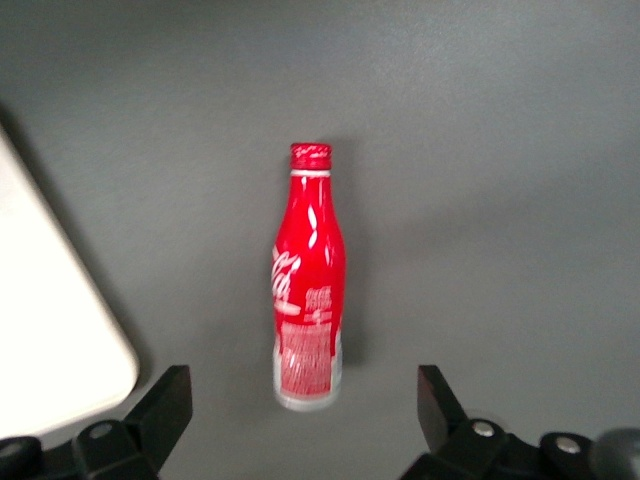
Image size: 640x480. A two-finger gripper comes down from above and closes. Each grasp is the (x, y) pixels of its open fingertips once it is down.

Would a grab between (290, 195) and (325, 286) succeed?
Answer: No

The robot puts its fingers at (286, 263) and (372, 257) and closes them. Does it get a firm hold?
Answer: No

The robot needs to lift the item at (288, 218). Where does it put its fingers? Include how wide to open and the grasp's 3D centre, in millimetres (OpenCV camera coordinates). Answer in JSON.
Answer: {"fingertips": [[259, 274], [359, 275]], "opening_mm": 71, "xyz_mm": [-10, 24, 272]}

